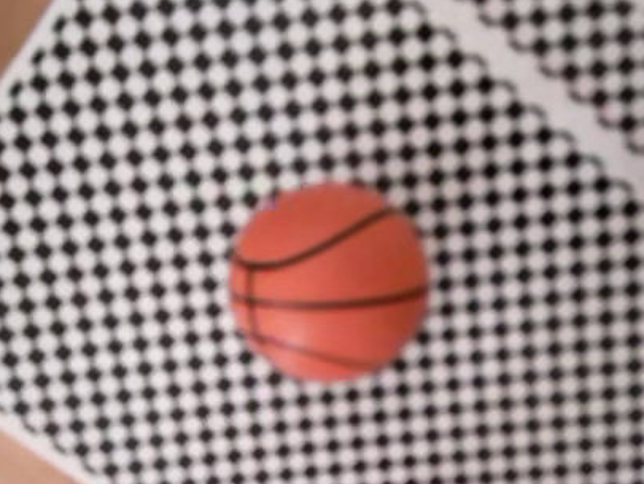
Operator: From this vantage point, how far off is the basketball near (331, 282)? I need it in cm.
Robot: The basketball near (331, 282) lies at roughly 14.4 cm from the camera.
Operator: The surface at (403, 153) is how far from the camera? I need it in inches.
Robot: The distance between the lens and the surface at (403, 153) is 7.9 in.
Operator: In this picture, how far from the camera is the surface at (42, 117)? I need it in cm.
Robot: Measured from the camera, the surface at (42, 117) is 20.9 cm away.
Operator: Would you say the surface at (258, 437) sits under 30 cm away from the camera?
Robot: Yes.
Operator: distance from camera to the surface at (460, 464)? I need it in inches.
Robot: The distance between the lens and the surface at (460, 464) is 8.2 in.
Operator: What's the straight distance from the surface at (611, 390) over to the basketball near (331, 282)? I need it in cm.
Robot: The segment joining the surface at (611, 390) and the basketball near (331, 282) has a length of 13.0 cm.
